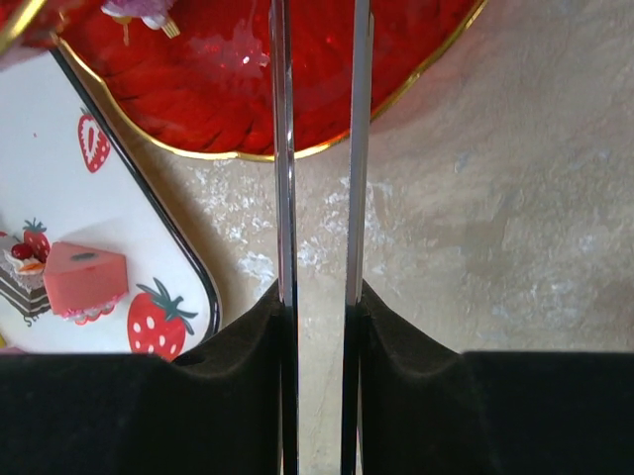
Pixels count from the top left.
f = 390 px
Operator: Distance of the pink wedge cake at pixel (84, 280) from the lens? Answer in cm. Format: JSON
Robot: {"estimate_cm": 25.4}
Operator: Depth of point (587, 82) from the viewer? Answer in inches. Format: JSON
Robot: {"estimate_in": 5.9}
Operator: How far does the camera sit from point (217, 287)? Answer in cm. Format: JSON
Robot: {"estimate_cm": 25.4}
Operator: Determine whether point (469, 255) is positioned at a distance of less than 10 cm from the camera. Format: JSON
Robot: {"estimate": false}
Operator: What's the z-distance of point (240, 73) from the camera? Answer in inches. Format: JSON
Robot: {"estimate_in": 8.0}
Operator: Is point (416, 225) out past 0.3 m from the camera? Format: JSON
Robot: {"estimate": false}
